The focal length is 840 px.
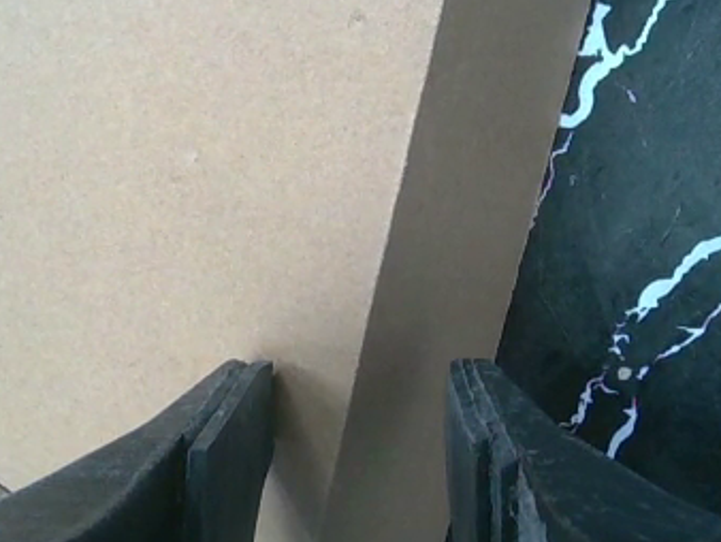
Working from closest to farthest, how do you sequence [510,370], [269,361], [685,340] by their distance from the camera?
[269,361] < [685,340] < [510,370]

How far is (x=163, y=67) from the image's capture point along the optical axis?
6.25 inches

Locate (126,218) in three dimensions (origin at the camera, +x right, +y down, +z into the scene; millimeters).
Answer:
(-45, -10, 166)

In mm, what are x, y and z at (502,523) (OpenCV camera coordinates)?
(16, 28, 92)

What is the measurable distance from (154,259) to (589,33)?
0.331 ft

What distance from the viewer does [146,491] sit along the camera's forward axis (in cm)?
8.5

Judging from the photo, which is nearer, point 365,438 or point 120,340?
point 365,438

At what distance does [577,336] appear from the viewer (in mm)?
179

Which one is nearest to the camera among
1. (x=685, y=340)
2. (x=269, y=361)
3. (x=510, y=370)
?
(x=269, y=361)

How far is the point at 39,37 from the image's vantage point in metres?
0.178

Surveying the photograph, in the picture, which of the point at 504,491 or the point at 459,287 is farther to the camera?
the point at 459,287

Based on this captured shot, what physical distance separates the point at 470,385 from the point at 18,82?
0.121 meters

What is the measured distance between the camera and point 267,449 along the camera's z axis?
14.2 cm

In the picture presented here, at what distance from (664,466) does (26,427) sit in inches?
5.41

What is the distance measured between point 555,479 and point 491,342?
96 millimetres

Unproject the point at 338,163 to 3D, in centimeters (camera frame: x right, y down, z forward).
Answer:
(-0.4, -1.8, 13.9)

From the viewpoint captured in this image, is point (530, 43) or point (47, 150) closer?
point (530, 43)

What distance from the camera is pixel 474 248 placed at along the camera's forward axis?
162mm

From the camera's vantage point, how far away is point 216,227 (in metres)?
0.153

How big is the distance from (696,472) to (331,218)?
91 mm

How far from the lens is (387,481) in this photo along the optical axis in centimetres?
15.9

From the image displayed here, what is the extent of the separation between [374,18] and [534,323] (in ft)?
0.265

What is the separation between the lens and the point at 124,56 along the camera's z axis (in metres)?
0.164
